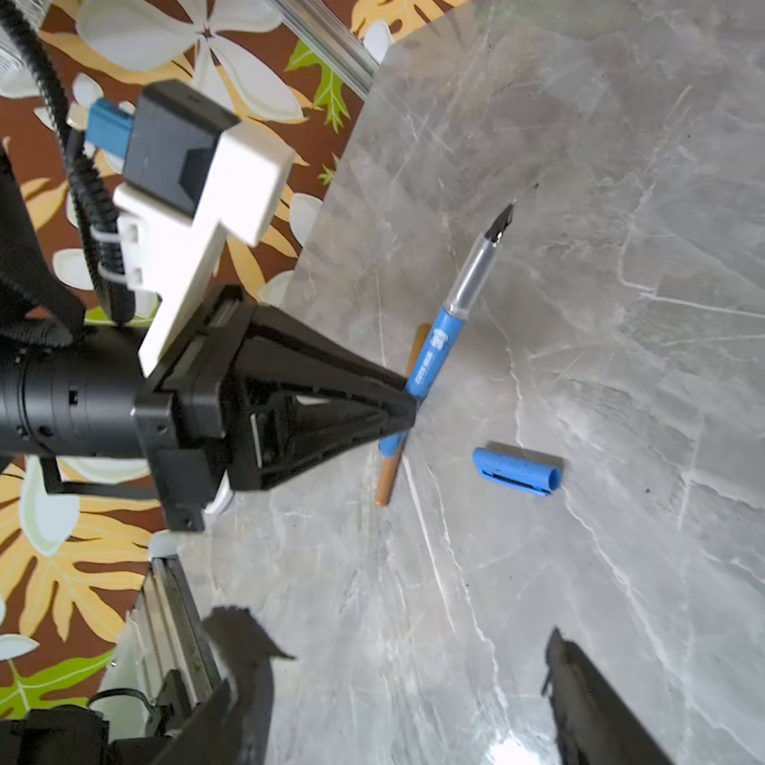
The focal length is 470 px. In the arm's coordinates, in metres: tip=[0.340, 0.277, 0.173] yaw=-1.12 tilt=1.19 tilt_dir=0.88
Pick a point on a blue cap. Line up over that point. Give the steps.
Blue cap: pixel (520, 471)
Where the gripper would land: (685, 684)
Gap right in the image ≈ -0.055 m
Gap up in the image ≈ 0.100 m
Image right, in the arm's axes = (cos(yaw), sin(yaw)) = (cos(-1.12), sin(-1.12)) = (0.436, -0.900)
Image up, in the arm's axes = (-sin(yaw), cos(yaw)) = (0.900, 0.436)
Move = gap right × image right + gap up × image up = -0.055 × (0.436, -0.900) + 0.100 × (0.900, 0.436) = (0.066, 0.093) m
Target = tip + move = (0.340, 0.277) + (0.066, 0.093) = (0.406, 0.370) m
Length of the move = √(0.066² + 0.093²) = 0.114 m
Lined up to begin with (within 0.02 m)? 0.114 ≥ 0.02, so no
